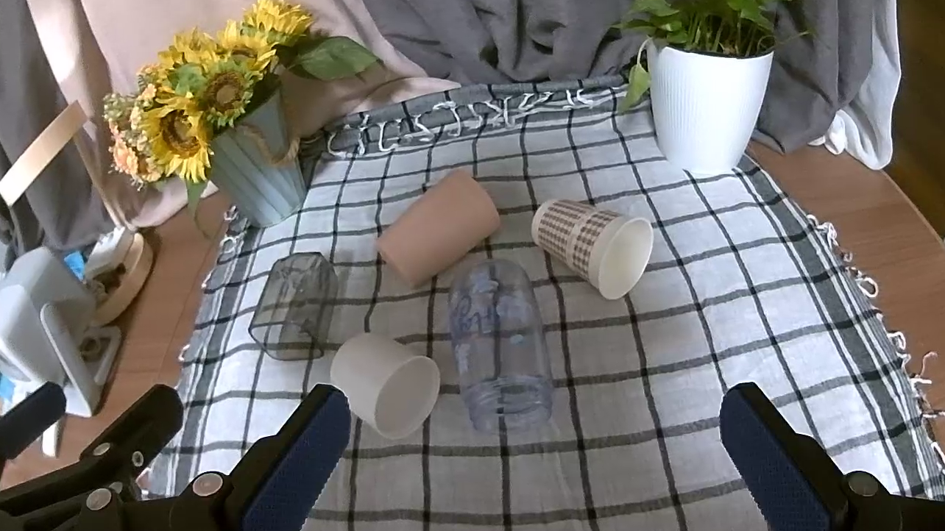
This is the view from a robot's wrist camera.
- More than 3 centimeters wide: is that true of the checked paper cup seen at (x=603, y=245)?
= Yes
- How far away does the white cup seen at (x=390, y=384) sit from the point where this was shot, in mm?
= 293
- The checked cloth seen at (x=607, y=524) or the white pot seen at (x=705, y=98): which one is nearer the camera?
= checked cloth
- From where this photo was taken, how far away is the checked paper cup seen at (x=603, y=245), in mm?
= 358
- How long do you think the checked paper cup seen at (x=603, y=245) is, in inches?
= 4.3
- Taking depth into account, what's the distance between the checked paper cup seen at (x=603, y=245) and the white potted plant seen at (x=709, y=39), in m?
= 0.276
